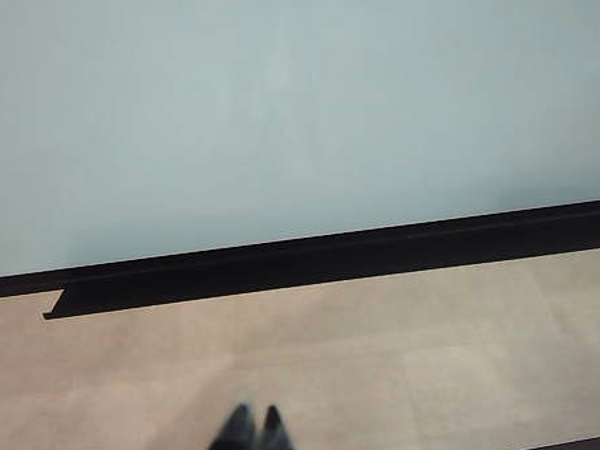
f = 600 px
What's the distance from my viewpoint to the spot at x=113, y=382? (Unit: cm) 41.9 centimeters
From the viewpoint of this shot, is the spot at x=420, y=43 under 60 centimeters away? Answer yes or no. yes
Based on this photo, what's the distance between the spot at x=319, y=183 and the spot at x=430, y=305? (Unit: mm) 125 millimeters
